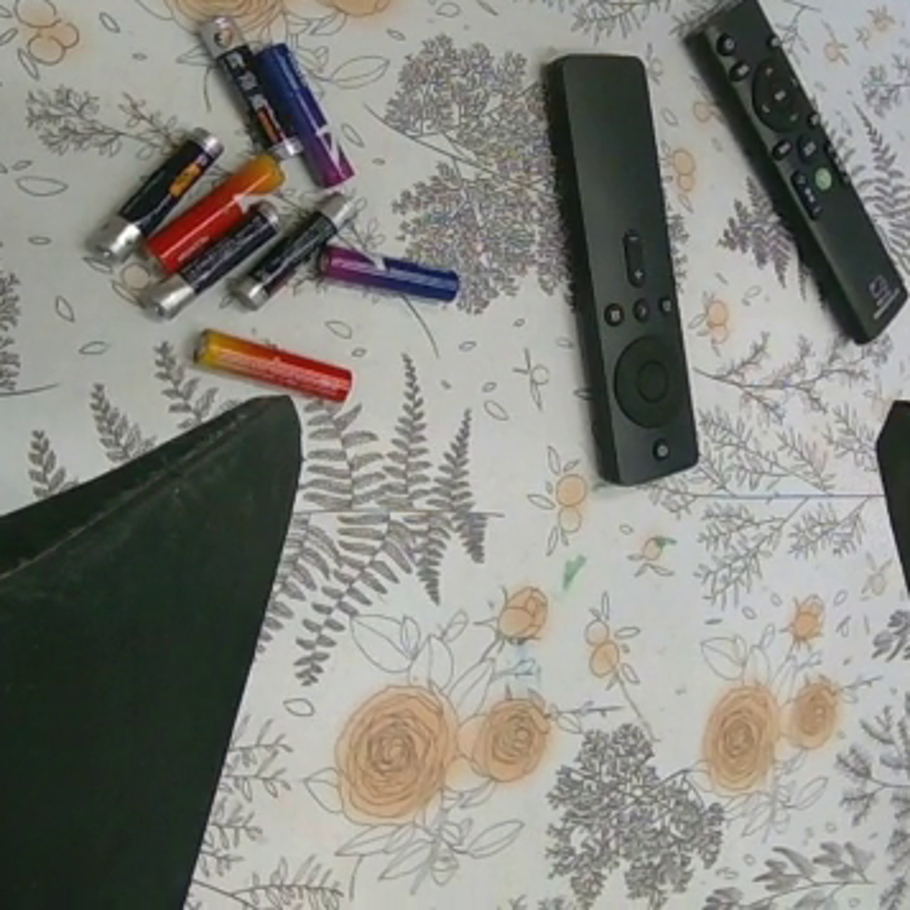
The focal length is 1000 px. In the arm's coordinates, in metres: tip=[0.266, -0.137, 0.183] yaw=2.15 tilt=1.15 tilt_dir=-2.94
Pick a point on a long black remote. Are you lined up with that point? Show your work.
Long black remote: at (600, 108)
Where the gripper would land if lowered vertically: (223, 434)
Error right in the picture ≈ 0.116 m
Error up in the picture ≈ 0.114 m
Picture right, in the arm's axes = (cos(yaw), sin(yaw)) = (cos(2.15), sin(2.15)) = (-0.547, 0.837)
Picture up, in the arm's axes = (-sin(yaw), cos(yaw)) = (-0.837, -0.547)
Move = error right * picture right + error up * picture up = 0.116 * (-0.547, 0.837) + 0.114 * (-0.837, -0.547) = (-0.159, 0.035) m
Goal = tip + move = (0.266, -0.137) + (-0.159, 0.035) = (0.107, -0.102) m
Length of the move = sqrt((-0.159)^2 + 0.035^2) = 0.163 m
Lined up (within 0.02 m)? 0.163 >= 0.02, so no
